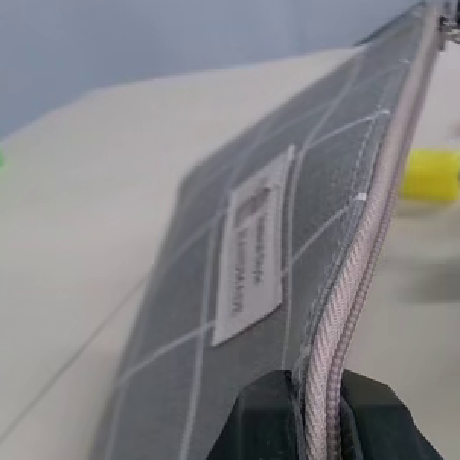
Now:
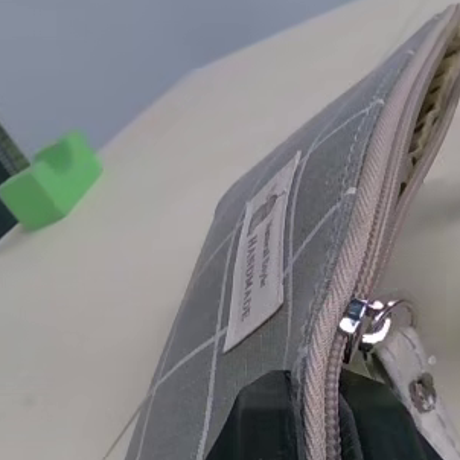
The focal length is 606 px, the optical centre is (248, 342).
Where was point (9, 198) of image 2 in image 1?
out of view
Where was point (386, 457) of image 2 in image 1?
on the gripper
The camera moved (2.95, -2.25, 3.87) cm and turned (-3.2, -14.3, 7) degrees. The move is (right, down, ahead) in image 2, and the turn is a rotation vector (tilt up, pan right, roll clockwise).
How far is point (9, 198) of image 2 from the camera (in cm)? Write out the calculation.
Match in image 1: out of view, so can't triangulate
Estimated depth ≈ 54.0 cm
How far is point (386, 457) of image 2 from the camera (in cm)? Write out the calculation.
Match in image 1: it moves with the camera, so can't triangulate
Estimated depth ≈ 6.6 cm
